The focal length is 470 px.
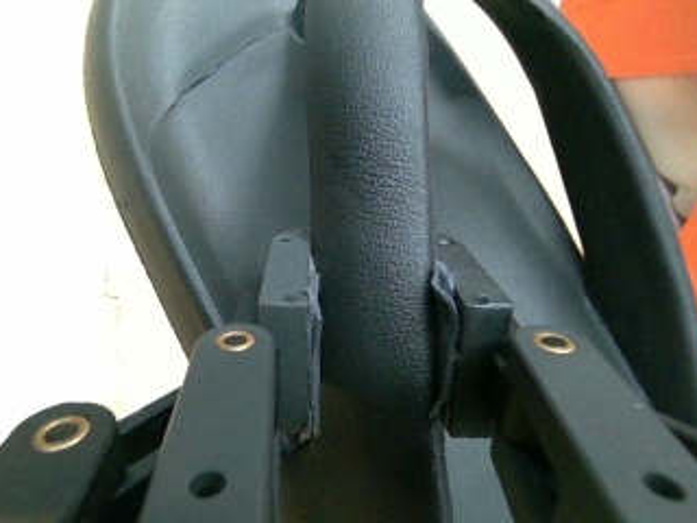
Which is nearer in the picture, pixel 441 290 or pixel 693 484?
pixel 693 484

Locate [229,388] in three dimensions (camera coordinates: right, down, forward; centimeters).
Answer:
(-1.6, 1.7, 6.1)

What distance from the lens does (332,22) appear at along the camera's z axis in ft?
0.298

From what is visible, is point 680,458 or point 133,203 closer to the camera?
point 680,458

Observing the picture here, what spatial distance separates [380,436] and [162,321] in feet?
0.223

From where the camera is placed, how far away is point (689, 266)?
0.156 metres

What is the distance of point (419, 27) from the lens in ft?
0.315

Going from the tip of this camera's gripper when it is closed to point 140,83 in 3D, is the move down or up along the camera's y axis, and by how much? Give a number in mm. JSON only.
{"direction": "up", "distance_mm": 45}

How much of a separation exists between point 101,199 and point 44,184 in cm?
1.5

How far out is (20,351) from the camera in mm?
110

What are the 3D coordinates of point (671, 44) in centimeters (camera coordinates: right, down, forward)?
(10.2, -6.9, 15.6)

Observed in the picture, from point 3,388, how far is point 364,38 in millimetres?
113

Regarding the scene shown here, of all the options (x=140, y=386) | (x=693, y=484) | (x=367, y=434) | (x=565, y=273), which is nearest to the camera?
(x=693, y=484)

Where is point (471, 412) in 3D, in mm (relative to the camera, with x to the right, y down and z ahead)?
(21, 26, 84)

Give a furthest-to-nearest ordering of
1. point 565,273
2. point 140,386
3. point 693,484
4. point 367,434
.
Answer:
point 565,273 → point 140,386 → point 367,434 → point 693,484

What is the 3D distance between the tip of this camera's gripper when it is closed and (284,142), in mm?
49

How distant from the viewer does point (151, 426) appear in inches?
2.67

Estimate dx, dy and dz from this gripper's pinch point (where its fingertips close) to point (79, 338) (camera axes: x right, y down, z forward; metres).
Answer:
(-0.070, 0.018, 0.003)

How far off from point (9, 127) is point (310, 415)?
12.0 cm

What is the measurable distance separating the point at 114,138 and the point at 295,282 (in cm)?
5.3

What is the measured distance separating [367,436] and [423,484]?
1.4 centimetres

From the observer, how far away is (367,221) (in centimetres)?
8.7

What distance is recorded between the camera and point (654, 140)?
17.9 cm

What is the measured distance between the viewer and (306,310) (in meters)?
0.074

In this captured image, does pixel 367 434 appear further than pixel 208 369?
Yes

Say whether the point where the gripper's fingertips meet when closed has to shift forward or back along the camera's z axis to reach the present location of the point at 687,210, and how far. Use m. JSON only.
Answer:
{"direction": "forward", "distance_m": 0.061}

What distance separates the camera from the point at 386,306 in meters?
0.086
